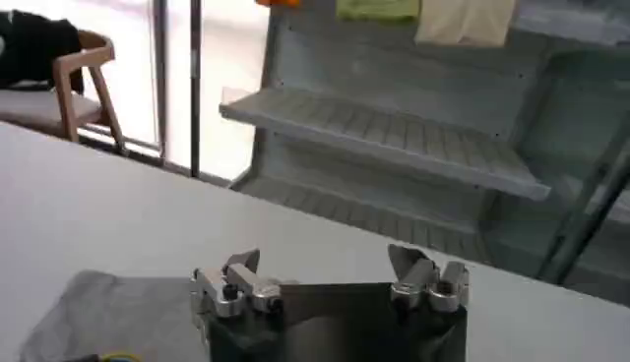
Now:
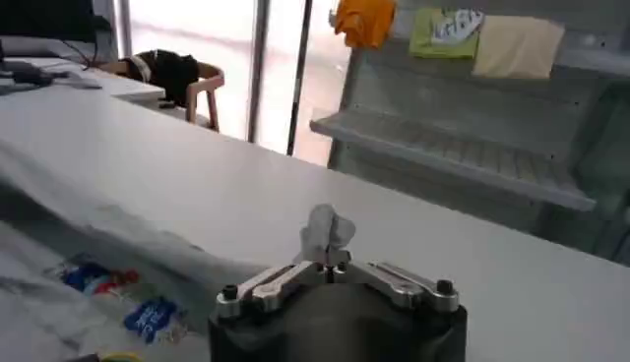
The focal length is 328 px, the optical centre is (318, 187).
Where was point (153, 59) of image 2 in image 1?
[8, 25]
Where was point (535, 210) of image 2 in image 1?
[479, 193]
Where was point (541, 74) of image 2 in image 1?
[494, 39]
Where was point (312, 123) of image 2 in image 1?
[223, 107]
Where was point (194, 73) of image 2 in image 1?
[74, 43]
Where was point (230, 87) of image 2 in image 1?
[128, 62]
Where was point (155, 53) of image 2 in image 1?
[7, 15]
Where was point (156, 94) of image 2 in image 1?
out of view
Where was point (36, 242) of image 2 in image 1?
out of view
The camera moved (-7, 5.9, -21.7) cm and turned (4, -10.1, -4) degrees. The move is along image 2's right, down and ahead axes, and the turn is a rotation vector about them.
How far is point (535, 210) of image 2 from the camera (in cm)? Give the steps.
Match in image 1: (479, 193)
Lens distortion: small
With the camera's turn undone = (479, 193) rotated by (-4, 10.1, 4) degrees = (558, 233)
Parallax in x = 558 − 535 = 23 px
Pixels from centre = 558 − 318 = 240 px
Depth = (focal length × move right − pixels from centre × move ahead) ÷ parallax = (328 × (-7) − 240 × (-21.7)) ÷ 23 = (-2296 − (-5208)) ÷ 23 = 2912 ÷ 23 = 126.6 cm
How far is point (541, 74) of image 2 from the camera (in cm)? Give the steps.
Match in image 1: (494, 39)
Lens distortion: small
With the camera's turn undone = (494, 39) rotated by (-4, 10.1, 4) degrees = (581, 65)
Parallax in x = 581 − 541 = 40 px
Pixels from centre = 581 − 318 = 263 px
Depth = (focal length × move right − pixels from centre × move ahead) ÷ parallax = (328 × (-7) − 263 × (-21.7)) ÷ 40 = (-2296 − (-5707.1)) ÷ 40 = 3411.1 ÷ 40 = 85.3 cm
